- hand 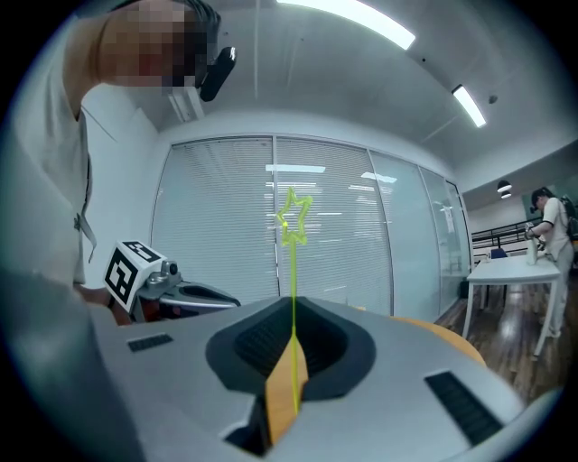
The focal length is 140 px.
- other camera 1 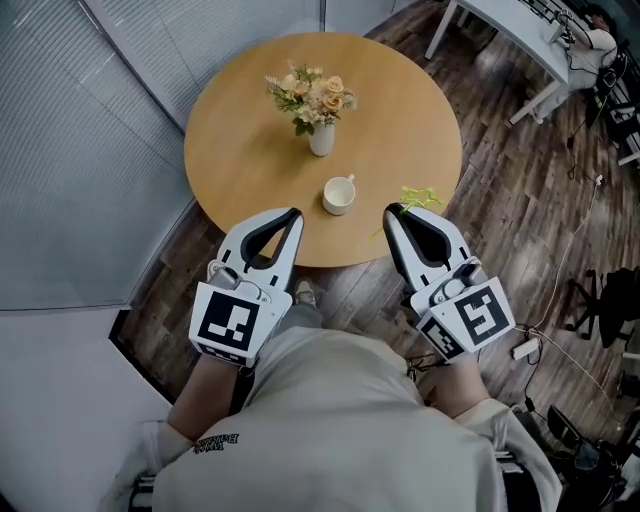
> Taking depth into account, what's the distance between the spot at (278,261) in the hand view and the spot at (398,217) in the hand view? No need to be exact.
1.38 meters
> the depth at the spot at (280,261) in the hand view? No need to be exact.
1.01 meters
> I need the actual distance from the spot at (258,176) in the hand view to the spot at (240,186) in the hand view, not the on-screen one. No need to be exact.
0.18 meters
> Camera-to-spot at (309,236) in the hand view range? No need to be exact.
1.09 meters
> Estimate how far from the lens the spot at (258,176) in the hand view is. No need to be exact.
1.10 meters
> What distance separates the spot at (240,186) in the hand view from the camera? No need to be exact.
1.06 meters
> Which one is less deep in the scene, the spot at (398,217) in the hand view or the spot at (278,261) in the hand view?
the spot at (278,261) in the hand view
